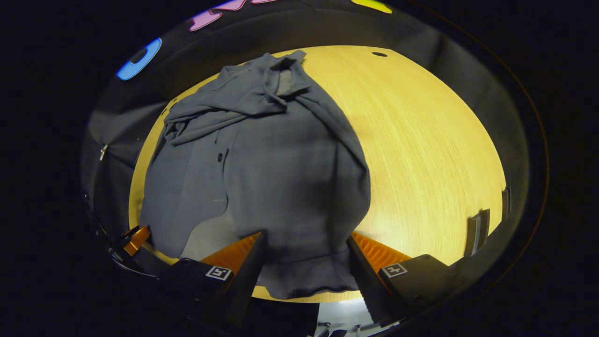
At what distance from the camera does the shirt seen at 262,159 appear? -> 191 mm.
Report the point-to-point distance between the spot at 295,177 and the shirt seen at 262,159. -> 54 mm.
Depth reading at the spot at 245,147? -> 205 mm.
depth from camera for the spot at 382,226 -> 133 mm.
How far back from the lens is the spot at 379,105? -> 196 mm.
I need to know which of the spot at 393,103 and the spot at 312,61 is farther from the camera. -> The spot at 312,61.
Of the spot at 295,177 and the spot at 218,106, which lies nearer to the camera? -> The spot at 295,177.
